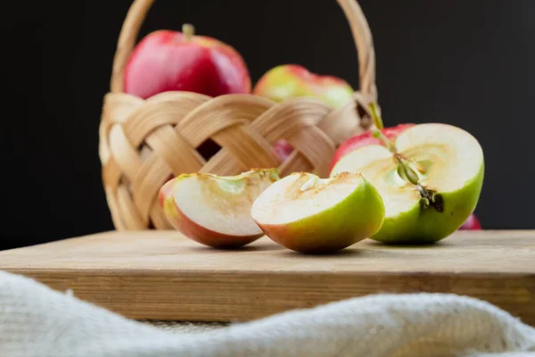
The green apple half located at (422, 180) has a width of 71mm.
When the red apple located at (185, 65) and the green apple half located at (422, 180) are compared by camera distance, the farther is the red apple.
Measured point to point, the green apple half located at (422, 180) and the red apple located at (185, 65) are 186mm apart.
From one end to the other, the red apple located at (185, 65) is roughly 71mm.
